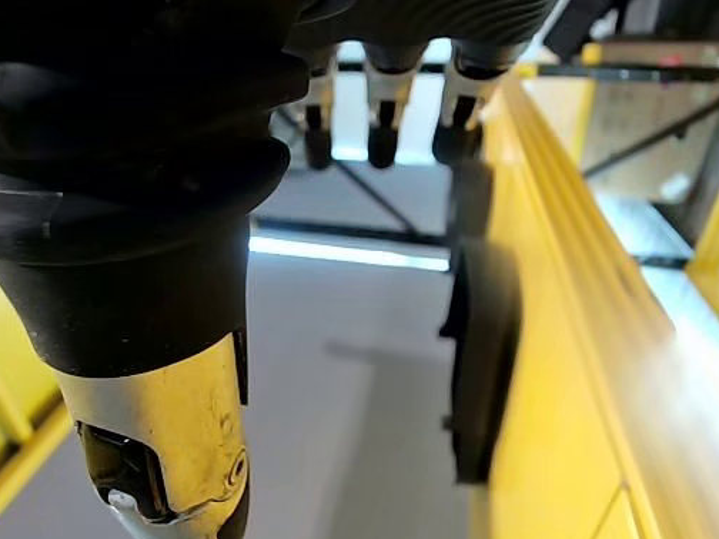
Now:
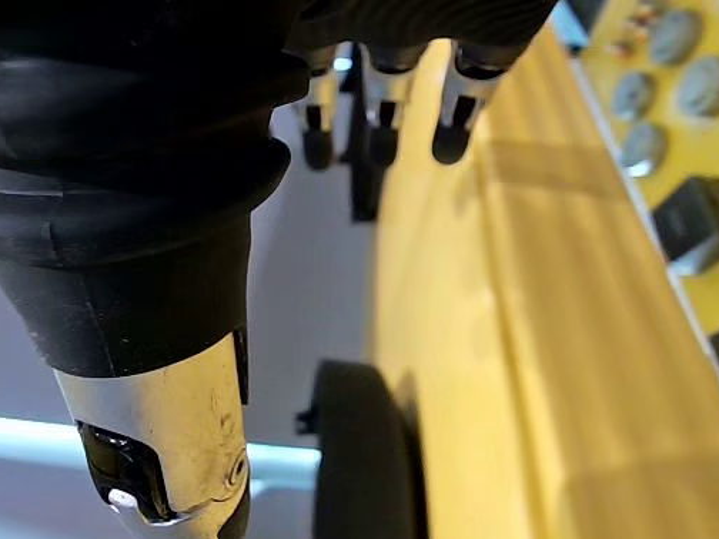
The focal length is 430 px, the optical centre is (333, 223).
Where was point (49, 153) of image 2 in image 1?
on the gripper
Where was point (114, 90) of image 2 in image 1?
on the gripper
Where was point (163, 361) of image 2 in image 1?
on the gripper
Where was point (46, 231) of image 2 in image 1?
on the gripper
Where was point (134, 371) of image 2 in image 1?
on the gripper
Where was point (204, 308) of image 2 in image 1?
on the gripper
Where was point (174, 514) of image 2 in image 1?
on the gripper
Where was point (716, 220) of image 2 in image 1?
out of view
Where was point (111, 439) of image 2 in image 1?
on the gripper
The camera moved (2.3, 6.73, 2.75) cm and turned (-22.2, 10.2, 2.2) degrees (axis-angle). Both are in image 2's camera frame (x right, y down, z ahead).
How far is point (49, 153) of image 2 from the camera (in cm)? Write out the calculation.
Same point in image 1: it moves with the camera, so can't triangulate
Depth by eye ≈ 4.5 cm
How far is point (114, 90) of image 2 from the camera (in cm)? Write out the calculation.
Same point in image 1: it moves with the camera, so can't triangulate
Depth by eye ≈ 4.5 cm
